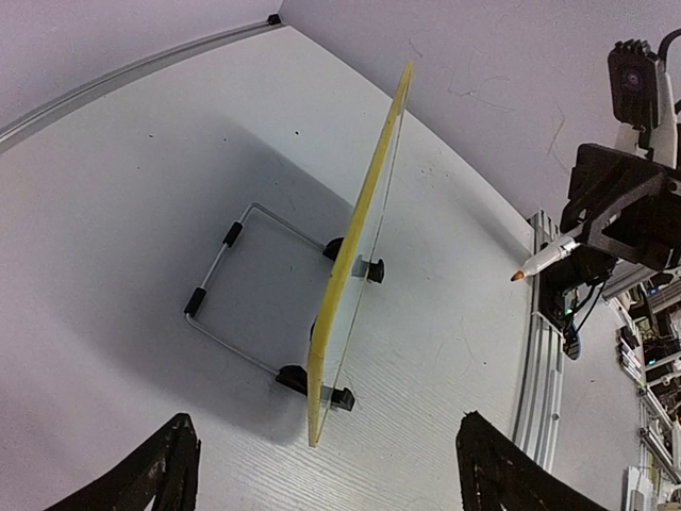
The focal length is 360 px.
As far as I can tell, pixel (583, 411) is four hundred eighty-eight millimetres from the camera.
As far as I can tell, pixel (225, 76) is four hundred ninety-seven millimetres from the camera.
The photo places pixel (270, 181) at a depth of four hundred thirty millimetres.
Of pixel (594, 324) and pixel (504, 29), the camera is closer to pixel (504, 29).
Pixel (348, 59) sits seven hundred eight millimetres from the camera.
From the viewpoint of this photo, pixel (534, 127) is six hundred twenty-six millimetres away.
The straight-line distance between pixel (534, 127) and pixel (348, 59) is four hundred sixteen millimetres.
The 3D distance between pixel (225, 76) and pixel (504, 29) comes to five hundred eight millimetres.
